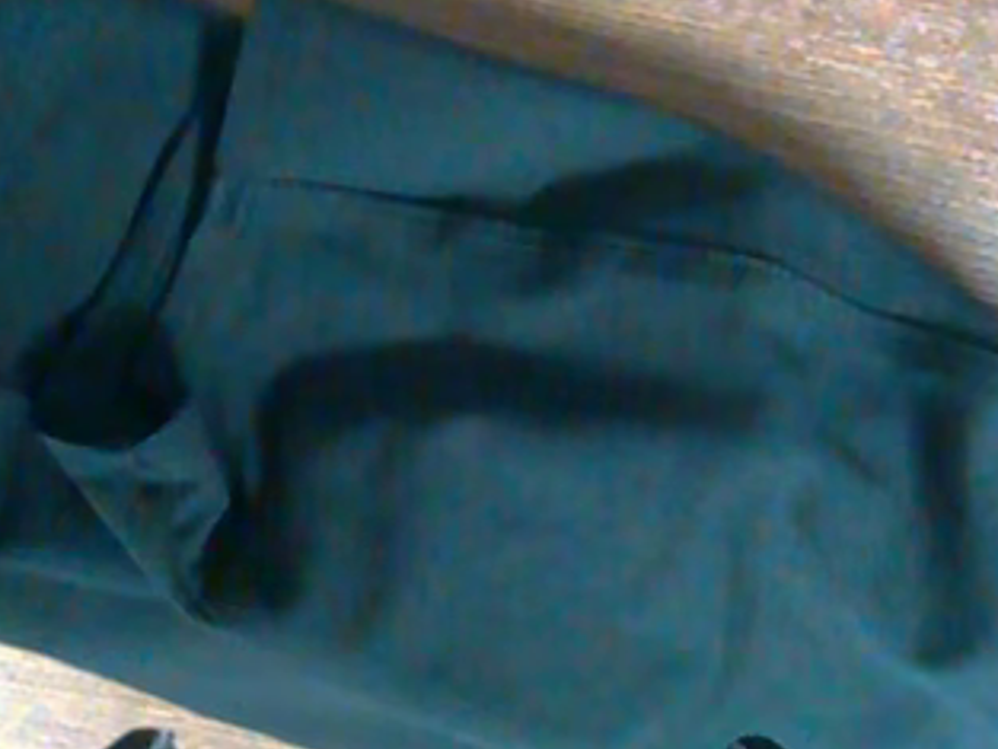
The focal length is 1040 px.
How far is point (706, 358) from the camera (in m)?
0.23
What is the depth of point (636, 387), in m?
0.23
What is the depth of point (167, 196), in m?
0.22
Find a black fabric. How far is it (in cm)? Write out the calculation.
Position in the image: (266, 358)
Endpoints: (158, 692), (375, 19)
Apparent span = sqrt((375 - 158)^2 + (692 - 19)^2) = 707 px
True span: about 16.5 cm
Depth = focal length * true span / apparent span = 1040 * 16.5 / 707 = 24.3 cm
